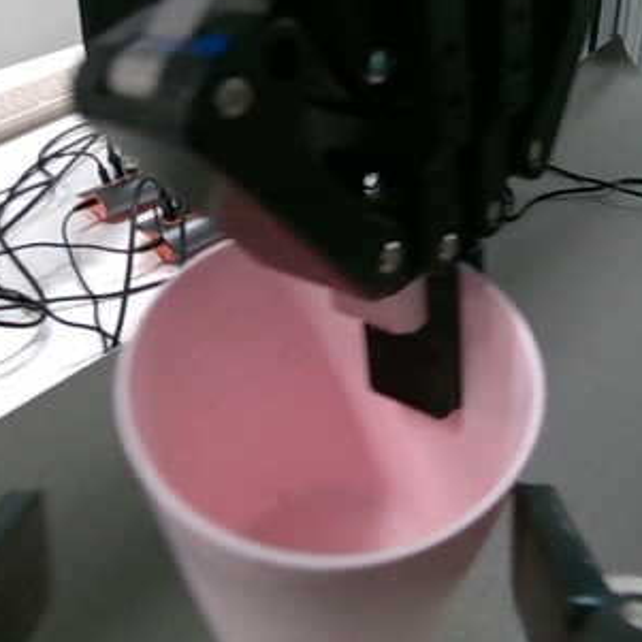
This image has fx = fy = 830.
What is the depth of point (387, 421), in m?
0.218
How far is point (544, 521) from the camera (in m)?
0.134
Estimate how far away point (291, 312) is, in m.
0.206
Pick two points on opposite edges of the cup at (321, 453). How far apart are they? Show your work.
Real size ≈ 8.0 cm
Endpoints: (126, 350), (484, 540)
Apparent size = sqrt((484 - 126)^2 + (540 - 350)^2) = 405 px
